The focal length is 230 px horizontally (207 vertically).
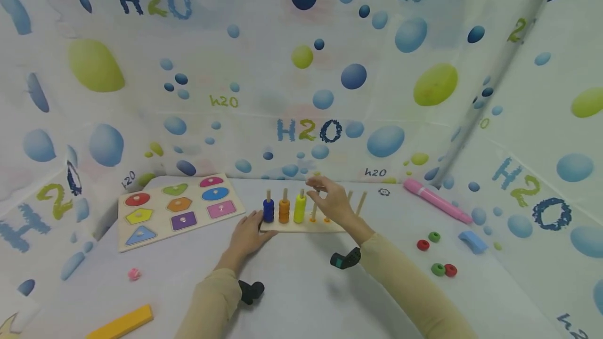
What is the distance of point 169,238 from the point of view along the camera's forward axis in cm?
55.3

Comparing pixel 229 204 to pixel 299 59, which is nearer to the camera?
pixel 299 59

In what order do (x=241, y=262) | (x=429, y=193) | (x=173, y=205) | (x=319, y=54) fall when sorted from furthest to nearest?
(x=429, y=193), (x=173, y=205), (x=319, y=54), (x=241, y=262)

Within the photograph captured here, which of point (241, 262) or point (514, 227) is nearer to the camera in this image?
point (241, 262)

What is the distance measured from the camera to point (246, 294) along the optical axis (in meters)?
0.43

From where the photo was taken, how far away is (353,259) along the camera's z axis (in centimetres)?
42.6

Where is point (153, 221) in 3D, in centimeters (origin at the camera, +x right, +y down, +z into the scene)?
(-40.3, 15.1, 58.7)

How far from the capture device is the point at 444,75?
0.61m

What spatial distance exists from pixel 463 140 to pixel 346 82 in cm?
46.3

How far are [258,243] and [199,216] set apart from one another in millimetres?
198

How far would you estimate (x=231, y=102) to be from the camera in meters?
0.63

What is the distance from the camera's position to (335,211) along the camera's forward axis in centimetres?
46.4

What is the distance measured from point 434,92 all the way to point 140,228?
880 mm

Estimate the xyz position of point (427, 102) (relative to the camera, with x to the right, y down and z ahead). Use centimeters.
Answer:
(34.7, -21.5, 65.6)

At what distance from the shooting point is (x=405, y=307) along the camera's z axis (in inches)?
14.57

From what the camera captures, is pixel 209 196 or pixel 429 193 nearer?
pixel 209 196

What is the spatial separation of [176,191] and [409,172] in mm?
782

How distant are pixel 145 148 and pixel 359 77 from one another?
0.69 metres

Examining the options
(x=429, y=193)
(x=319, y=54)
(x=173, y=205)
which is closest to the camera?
(x=319, y=54)

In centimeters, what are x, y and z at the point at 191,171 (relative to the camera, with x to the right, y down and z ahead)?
(-39.4, 0.9, 75.9)

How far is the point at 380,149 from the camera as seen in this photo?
750 millimetres

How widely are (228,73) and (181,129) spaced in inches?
9.31

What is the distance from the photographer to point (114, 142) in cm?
62.0
